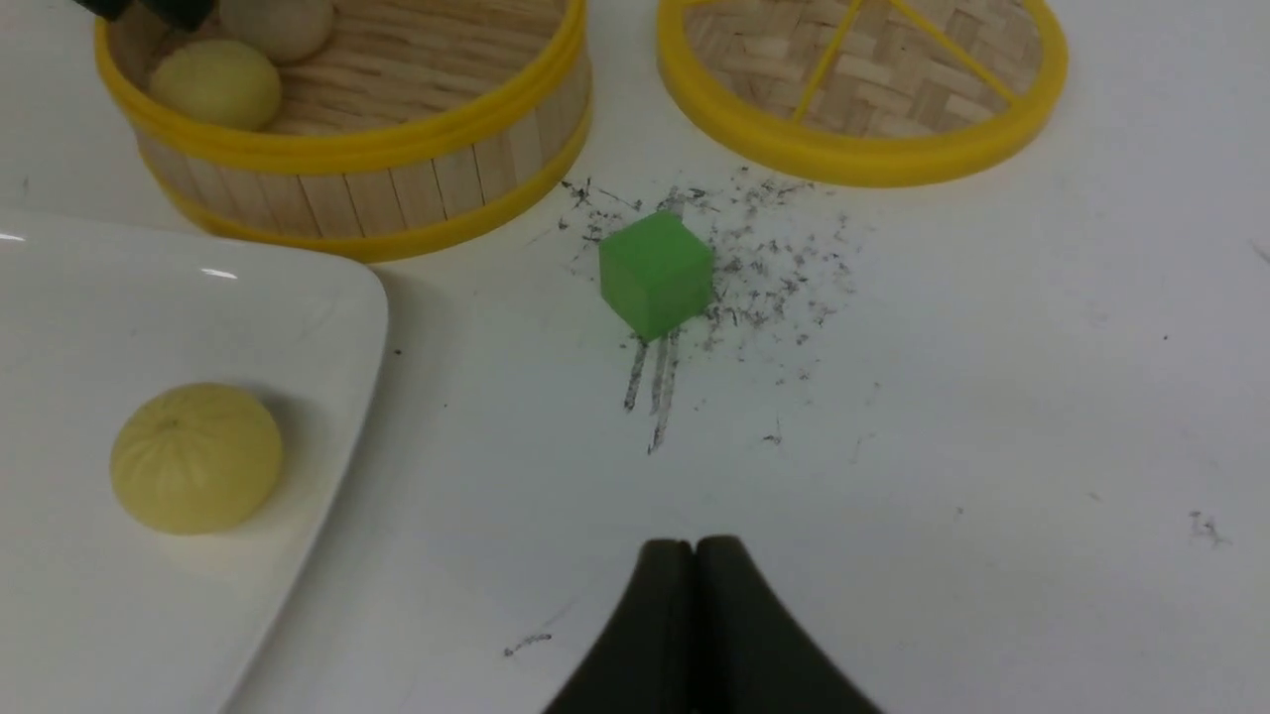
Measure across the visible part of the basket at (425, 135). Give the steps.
Actual span ≈ 19.5 cm
Edges: (133, 130), (586, 130)
Apparent span = 586 - 133 = 453 px
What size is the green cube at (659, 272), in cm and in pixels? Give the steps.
Actual span ≈ 4.9 cm
Edges: (608, 303), (705, 245)
Apparent span = √((705 - 608)² + (303 - 245)²) = 113 px
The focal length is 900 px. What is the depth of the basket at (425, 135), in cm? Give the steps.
Distance = focal length · actual span / apparent span = 900 · 19.5 / 453 = 38.7 cm
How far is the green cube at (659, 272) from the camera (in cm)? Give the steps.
Distance = focal length · actual span / apparent span = 900 · 4.9 / 113 = 39.0 cm
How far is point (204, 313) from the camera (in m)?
0.374
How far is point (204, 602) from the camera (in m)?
0.301
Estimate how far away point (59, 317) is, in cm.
37.3
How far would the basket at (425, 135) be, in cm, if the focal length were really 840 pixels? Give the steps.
Distance = focal length · actual span / apparent span = 840 · 19.5 / 453 = 36.2 cm
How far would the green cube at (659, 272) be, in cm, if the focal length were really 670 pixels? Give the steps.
Distance = focal length · actual span / apparent span = 670 · 4.9 / 113 = 29.1 cm
